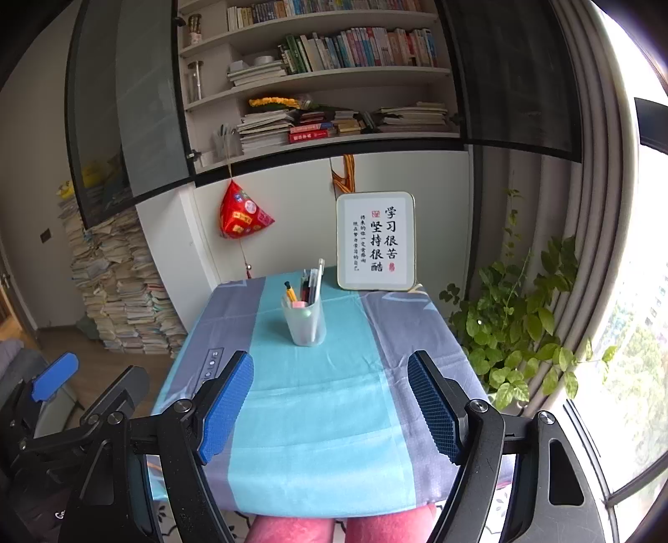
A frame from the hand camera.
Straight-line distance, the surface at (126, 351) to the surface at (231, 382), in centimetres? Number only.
182.2
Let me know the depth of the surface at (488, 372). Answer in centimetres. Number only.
61.8
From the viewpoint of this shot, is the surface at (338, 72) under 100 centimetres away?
Yes.
